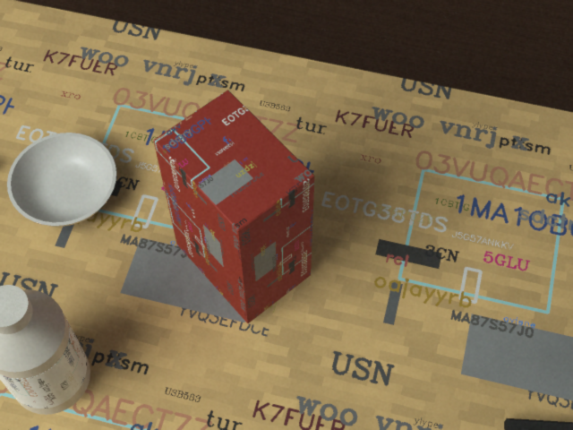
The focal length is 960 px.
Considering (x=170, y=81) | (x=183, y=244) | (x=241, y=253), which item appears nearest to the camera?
(x=241, y=253)

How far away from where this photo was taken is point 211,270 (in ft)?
2.503

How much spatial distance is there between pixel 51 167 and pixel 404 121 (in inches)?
12.43

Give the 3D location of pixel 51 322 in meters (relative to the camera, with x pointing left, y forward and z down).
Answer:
(0.161, 0.659, 0.074)

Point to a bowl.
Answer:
(62, 179)

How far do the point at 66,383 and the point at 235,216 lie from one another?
190 millimetres

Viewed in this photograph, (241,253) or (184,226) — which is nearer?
(241,253)

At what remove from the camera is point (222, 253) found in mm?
703

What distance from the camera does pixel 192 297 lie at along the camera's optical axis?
78.4 centimetres

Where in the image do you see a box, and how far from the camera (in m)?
(238, 203), 0.643 m

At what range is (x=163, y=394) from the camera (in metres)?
0.745

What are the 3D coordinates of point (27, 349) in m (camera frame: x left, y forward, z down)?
(0.175, 0.648, 0.091)

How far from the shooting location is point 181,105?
877 millimetres

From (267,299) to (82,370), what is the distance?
0.152 meters

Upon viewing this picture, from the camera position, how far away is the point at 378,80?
89.0 cm

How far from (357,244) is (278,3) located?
1236 mm

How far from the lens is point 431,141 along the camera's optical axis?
857 millimetres

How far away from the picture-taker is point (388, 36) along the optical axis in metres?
1.911

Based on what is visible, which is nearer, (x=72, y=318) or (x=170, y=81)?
(x=72, y=318)
